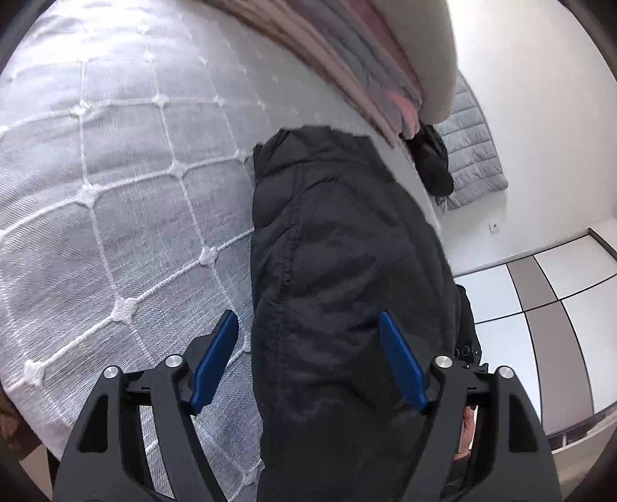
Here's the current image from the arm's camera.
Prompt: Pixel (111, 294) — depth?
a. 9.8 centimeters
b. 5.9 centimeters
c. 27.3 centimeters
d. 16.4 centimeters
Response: a

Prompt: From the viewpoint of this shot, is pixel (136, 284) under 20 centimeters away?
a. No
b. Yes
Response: b

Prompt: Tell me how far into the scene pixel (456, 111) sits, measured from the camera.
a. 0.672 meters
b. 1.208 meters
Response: b

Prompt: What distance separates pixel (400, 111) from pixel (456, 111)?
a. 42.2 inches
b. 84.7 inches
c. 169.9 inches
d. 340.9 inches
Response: a

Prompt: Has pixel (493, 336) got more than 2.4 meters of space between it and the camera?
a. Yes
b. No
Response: b

